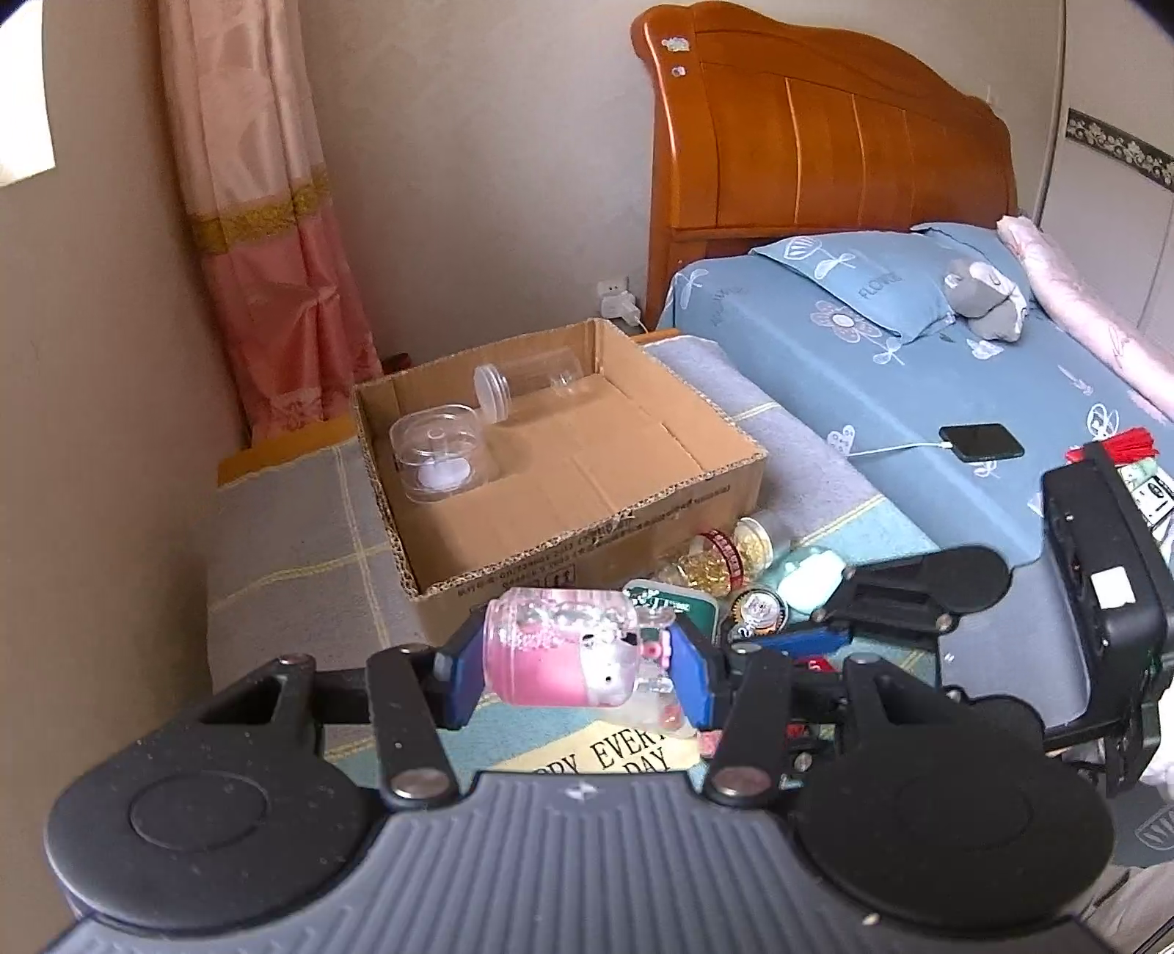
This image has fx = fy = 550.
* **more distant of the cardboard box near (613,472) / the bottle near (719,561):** The cardboard box
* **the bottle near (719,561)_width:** 43 millimetres
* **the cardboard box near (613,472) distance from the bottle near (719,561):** 129 millimetres
